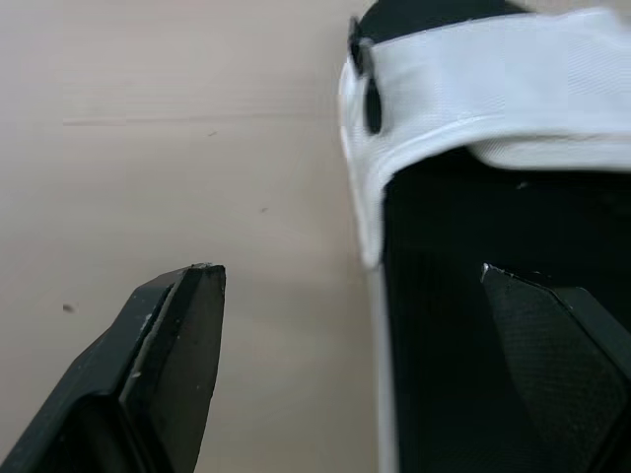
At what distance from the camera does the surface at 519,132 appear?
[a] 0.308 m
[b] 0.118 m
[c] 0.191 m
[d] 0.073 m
b

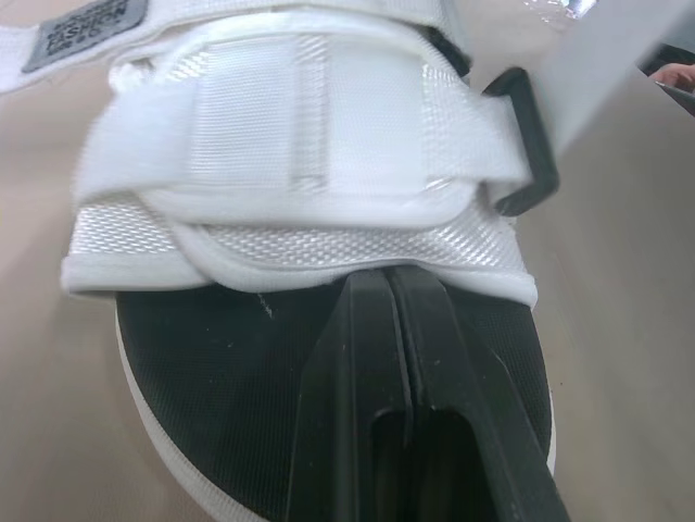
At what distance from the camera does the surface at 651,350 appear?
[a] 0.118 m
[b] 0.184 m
a

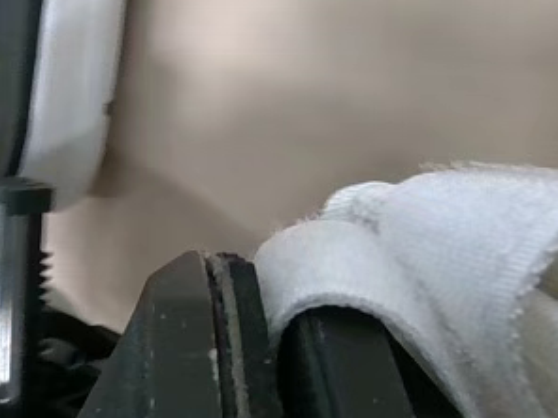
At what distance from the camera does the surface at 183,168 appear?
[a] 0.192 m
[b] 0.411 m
a

